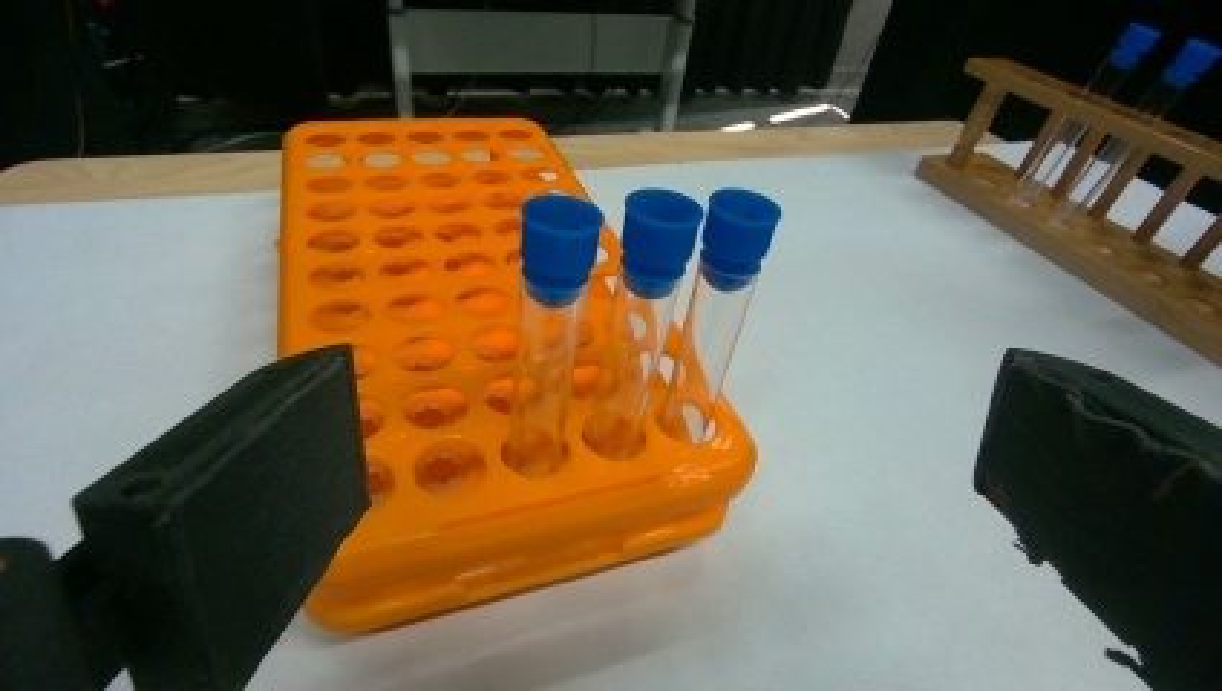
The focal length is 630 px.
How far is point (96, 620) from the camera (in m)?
0.05
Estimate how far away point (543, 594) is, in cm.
18.7
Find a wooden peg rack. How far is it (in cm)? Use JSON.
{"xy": [1157, 280], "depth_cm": 36.2}
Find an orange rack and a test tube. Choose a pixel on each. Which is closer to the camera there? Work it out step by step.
Orange rack: at (410, 191), depth ~ 26.3 cm
Test tube: at (745, 214), depth ~ 13.8 cm
Compare the depths: 13.8 < 26.3
Closer to the camera: test tube
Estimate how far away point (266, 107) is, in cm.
156.0
